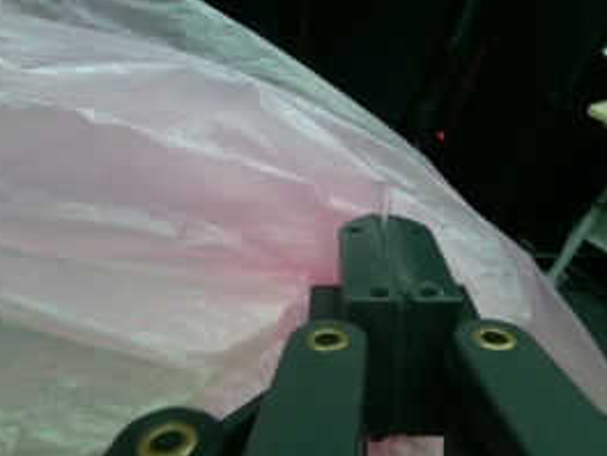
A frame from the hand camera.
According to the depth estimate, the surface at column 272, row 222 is 0.157m from the camera.
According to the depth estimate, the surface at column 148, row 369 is 0.125m from the camera.
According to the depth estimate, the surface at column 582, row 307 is 1.802m from the camera.
